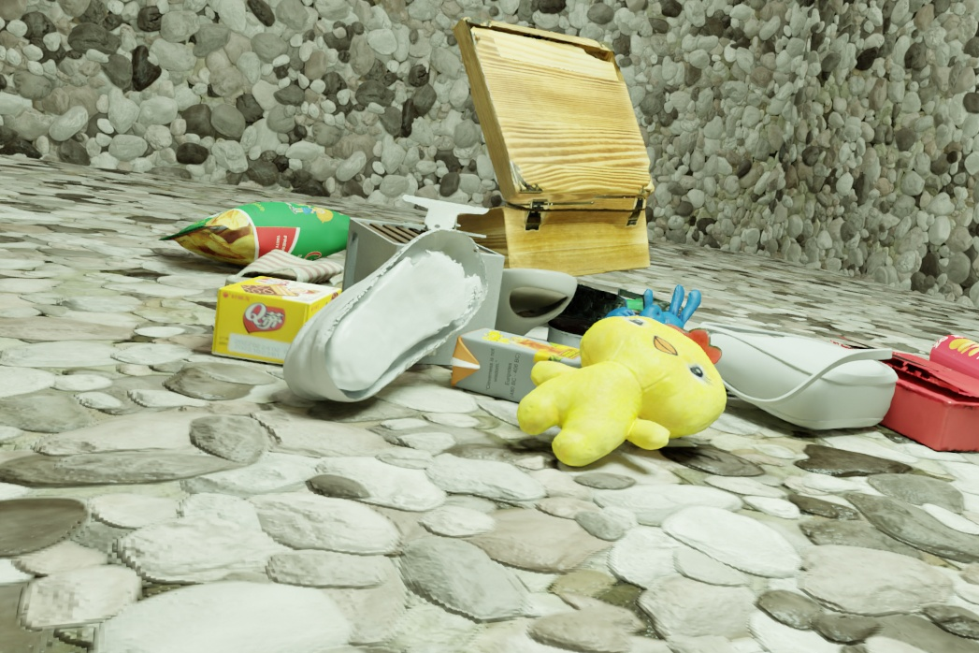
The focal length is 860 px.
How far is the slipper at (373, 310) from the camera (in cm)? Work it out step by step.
Edges: (291, 391), (480, 255)
Real size across the view ~ 20.1 cm
Size in pixels = sqrt((480 - 291)**2 + (391 - 255)**2) = 233 px
Depth = focal length * real size / size in pixels = 860 * 20.1 / 233 = 74.2 cm
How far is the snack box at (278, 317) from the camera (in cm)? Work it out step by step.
Edges: (217, 293), (339, 293)
Real size across the view ~ 11.4 cm
Size in pixels = 339 - 217 = 122 px
Depth = focal length * real size / size in pixels = 860 * 11.4 / 122 = 80.4 cm
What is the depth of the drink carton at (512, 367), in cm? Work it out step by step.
Edges: (457, 339), (578, 367)
Real size across the view ~ 11.5 cm
Size in pixels = sqrt((578 - 457)**2 + (367 - 339)**2) = 124 px
Depth = focal length * real size / size in pixels = 860 * 11.5 / 124 = 79.8 cm
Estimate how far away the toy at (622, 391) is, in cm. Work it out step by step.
Edges: (517, 418), (720, 374)
Real size across the view ~ 17.0 cm
Size in pixels = sqrt((720 - 517)**2 + (418 - 374)**2) = 208 px
Depth = focal length * real size / size in pixels = 860 * 17.0 / 208 = 70.3 cm
